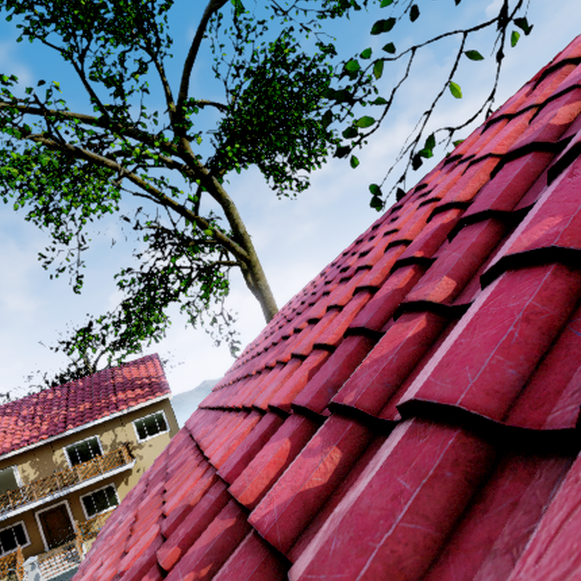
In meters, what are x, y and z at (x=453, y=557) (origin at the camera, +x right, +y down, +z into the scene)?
(0.28, 0.47, 0.72)

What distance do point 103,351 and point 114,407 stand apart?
29.5 m

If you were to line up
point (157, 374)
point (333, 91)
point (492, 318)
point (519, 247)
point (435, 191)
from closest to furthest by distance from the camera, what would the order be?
point (492, 318) → point (519, 247) → point (435, 191) → point (333, 91) → point (157, 374)

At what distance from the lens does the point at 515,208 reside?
5.61 feet

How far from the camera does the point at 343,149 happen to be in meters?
5.62

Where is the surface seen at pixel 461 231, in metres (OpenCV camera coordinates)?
(0.71, -0.24, 1.85)

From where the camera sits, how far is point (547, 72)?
3.07m

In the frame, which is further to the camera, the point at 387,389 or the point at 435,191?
the point at 435,191

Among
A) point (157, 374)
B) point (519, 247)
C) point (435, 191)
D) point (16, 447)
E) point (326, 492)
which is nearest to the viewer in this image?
point (519, 247)

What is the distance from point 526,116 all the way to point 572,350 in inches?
92.1

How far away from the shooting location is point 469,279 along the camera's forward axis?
1.58 meters

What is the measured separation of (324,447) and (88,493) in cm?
2808

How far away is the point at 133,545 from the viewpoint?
11.1ft

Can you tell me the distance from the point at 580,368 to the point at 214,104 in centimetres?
2764

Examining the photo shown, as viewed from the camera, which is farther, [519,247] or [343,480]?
[343,480]

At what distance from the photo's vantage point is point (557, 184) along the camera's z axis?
4.33 ft

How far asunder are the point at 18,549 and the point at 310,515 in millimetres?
27378

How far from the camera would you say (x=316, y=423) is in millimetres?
1869

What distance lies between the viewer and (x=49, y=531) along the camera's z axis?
23.2m

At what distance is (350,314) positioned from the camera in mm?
2699

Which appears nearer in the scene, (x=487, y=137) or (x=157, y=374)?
(x=487, y=137)

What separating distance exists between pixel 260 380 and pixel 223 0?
24.4 meters

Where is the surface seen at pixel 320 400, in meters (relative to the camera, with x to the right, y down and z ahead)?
(0.14, 0.50, 1.91)
